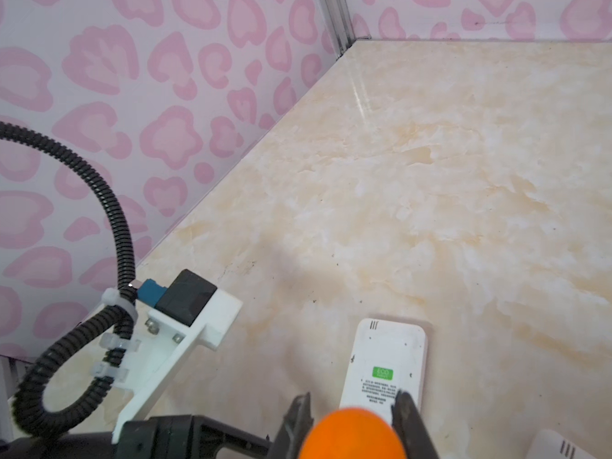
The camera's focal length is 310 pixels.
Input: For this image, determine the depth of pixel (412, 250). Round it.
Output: Approx. 11 inches
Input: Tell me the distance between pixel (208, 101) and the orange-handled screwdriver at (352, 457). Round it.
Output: Approx. 22 inches
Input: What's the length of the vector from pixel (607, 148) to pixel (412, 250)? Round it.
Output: Approx. 8 inches
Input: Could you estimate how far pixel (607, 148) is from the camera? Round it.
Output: Approx. 10 inches
